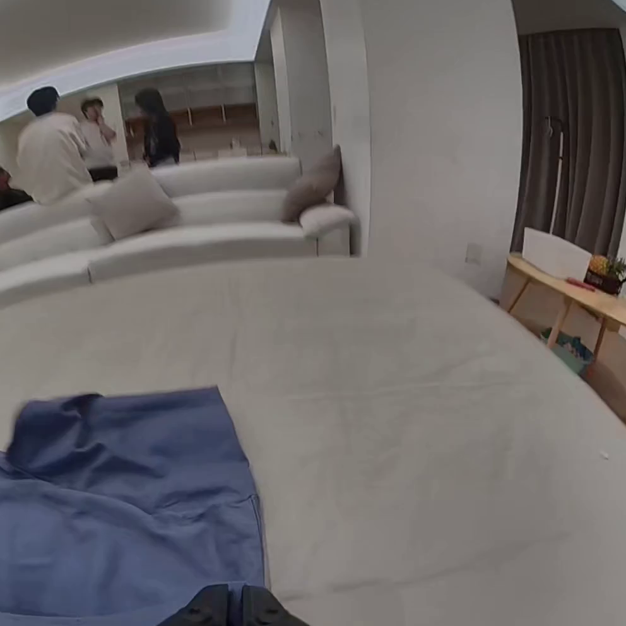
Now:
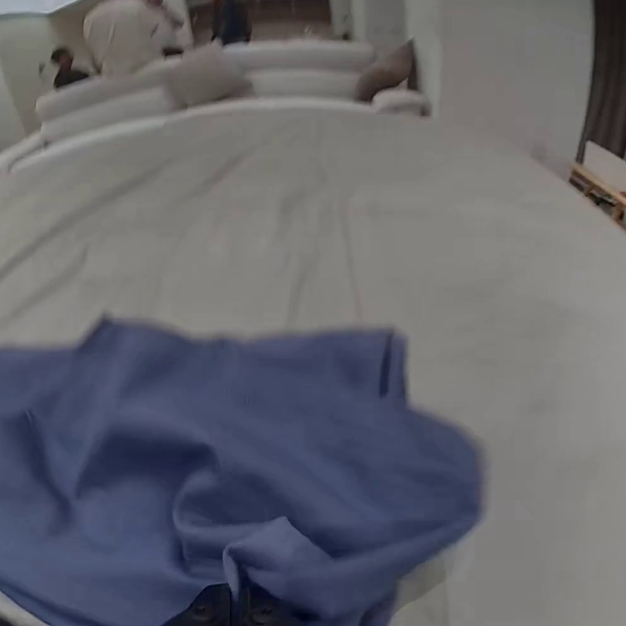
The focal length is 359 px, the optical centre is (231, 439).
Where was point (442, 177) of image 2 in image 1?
[394, 455]
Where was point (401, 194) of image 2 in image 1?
[329, 559]
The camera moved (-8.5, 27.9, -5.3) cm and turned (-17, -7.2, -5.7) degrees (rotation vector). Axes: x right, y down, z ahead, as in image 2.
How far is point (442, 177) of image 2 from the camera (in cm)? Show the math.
Match in image 1: (394, 455)
Lens distortion: too large to triangulate
Depth by eye ~ 32.3 cm
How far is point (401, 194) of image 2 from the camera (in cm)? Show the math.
Match in image 1: (329, 559)
Lens distortion: too large to triangulate
Depth by eye ~ 29.4 cm
